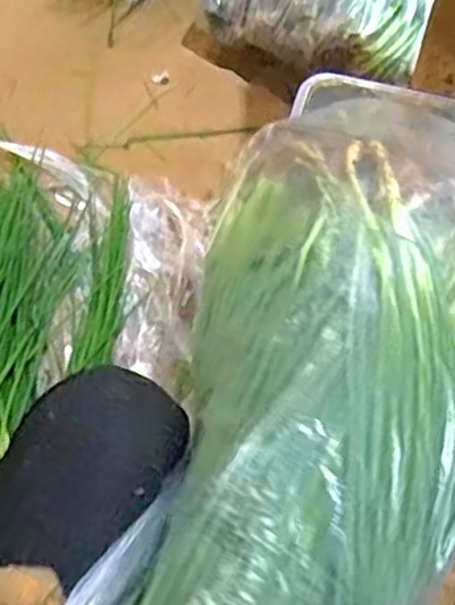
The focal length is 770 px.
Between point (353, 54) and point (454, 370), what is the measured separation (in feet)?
2.008

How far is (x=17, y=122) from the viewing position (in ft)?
3.582

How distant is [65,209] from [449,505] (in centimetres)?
67.3

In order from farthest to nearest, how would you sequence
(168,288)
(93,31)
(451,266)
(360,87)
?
(93,31) > (168,288) > (360,87) > (451,266)

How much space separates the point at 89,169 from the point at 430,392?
0.667m

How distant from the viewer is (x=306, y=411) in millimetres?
429

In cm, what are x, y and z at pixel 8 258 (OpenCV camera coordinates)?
(-26.0, -5.3, 92.0)

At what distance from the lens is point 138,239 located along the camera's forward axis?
0.957 m

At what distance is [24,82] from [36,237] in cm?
29.7

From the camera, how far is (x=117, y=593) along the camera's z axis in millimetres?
395

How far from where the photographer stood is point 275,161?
2.089 feet

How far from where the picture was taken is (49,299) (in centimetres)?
92.3

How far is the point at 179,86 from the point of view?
1096 millimetres

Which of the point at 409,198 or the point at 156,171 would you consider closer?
the point at 409,198

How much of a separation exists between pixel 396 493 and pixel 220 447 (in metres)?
0.098

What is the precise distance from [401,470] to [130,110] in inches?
29.96

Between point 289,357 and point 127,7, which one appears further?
point 127,7

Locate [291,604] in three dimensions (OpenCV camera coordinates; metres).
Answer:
(0.030, 0.141, 0.381)

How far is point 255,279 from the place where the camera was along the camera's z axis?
20.67 inches

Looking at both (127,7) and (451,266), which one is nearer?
(451,266)

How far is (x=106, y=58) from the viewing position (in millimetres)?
1138

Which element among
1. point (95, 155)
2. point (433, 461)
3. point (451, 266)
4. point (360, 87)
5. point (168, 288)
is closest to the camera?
point (433, 461)

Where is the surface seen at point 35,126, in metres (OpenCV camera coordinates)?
(-0.276, -0.253, 1.090)
